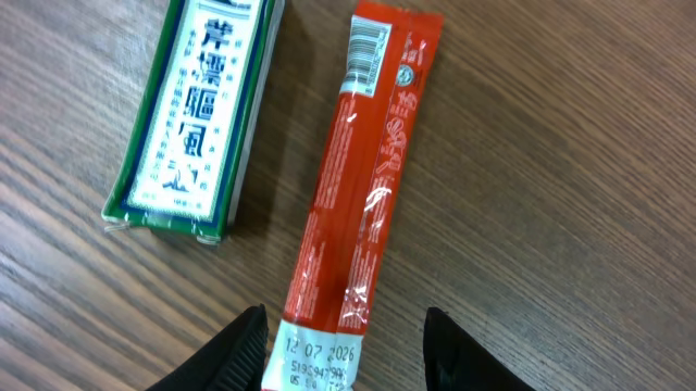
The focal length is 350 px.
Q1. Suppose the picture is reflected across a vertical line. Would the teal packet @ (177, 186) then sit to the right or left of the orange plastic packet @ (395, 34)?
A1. Right

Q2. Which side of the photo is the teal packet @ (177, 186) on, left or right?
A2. Left

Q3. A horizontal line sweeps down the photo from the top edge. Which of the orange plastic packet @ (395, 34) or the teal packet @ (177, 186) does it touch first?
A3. The orange plastic packet

